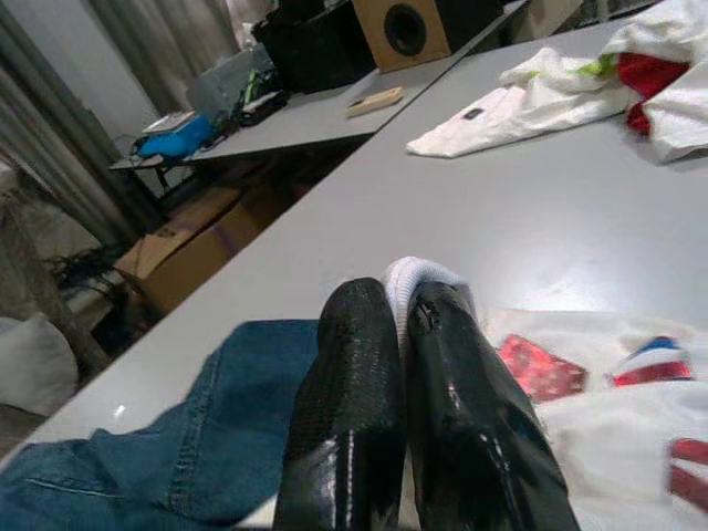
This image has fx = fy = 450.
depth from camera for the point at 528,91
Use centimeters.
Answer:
59.6cm
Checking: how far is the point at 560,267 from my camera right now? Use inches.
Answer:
14.3in
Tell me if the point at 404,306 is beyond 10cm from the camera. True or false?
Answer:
false
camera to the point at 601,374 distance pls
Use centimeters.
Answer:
24.9cm
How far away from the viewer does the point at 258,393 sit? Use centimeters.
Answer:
27.2cm
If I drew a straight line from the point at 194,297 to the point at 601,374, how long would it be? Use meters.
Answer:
0.525m
